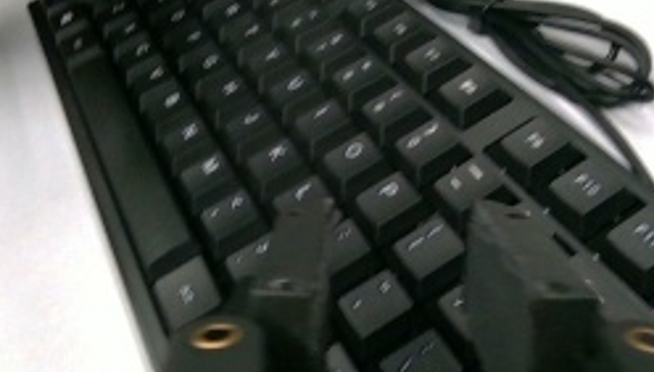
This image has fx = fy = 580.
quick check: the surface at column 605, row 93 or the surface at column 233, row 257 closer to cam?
The surface at column 233, row 257
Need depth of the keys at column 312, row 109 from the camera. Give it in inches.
Approximately 7.3 inches
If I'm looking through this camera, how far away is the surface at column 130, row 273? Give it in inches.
Approximately 6.4 inches
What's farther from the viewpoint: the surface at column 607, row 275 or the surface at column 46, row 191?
The surface at column 46, row 191
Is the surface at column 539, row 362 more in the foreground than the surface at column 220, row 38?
Yes
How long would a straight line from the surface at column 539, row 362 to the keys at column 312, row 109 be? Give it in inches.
Approximately 5.1 inches
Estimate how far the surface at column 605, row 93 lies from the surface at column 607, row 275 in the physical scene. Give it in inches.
Approximately 3.0 inches
